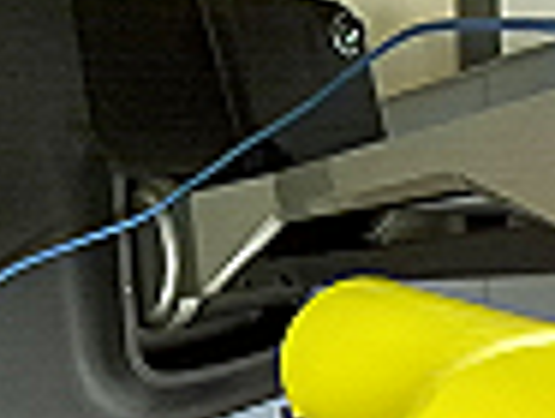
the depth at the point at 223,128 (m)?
0.597 metres
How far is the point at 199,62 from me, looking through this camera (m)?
0.601 metres
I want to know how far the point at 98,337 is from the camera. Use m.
0.407 metres
